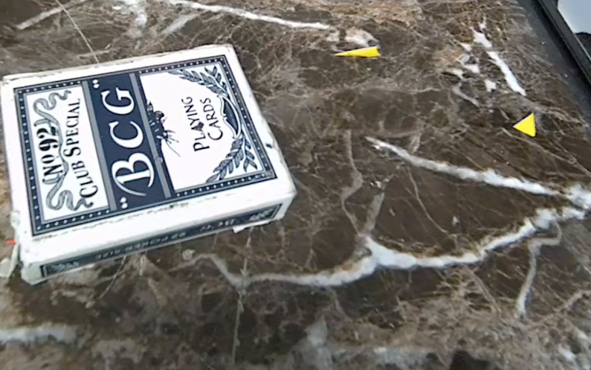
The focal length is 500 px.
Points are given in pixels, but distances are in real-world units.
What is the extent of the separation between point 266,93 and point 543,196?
12.1 centimetres

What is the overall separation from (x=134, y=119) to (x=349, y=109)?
0.322ft

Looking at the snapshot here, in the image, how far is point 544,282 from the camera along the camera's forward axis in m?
0.214

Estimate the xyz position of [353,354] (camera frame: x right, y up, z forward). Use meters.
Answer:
(0.016, -0.049, 0.177)

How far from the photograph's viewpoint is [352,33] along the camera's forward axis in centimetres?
24.8

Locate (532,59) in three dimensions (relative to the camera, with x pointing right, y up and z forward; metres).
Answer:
(0.118, 0.062, 0.278)

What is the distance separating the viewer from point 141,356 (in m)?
0.153

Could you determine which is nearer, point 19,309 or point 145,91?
point 19,309

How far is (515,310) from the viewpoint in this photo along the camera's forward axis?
0.205 m

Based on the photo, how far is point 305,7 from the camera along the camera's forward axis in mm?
246

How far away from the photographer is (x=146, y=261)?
16.6cm

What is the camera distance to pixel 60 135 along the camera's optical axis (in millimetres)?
154

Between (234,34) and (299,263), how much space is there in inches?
3.98

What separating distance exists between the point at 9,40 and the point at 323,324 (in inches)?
6.18

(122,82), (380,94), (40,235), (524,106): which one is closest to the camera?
(40,235)

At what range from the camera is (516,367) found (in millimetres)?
194

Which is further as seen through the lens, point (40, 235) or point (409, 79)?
point (409, 79)

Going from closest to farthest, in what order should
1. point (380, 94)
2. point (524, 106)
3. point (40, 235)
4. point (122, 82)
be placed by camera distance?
point (40, 235) → point (122, 82) → point (380, 94) → point (524, 106)

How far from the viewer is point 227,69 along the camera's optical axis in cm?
18.9

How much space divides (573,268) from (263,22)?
15.4 centimetres

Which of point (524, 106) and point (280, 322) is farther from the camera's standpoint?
point (524, 106)

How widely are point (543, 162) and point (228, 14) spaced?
0.151 meters

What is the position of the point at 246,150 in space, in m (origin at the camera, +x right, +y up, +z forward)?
(-0.018, 0.012, 0.175)
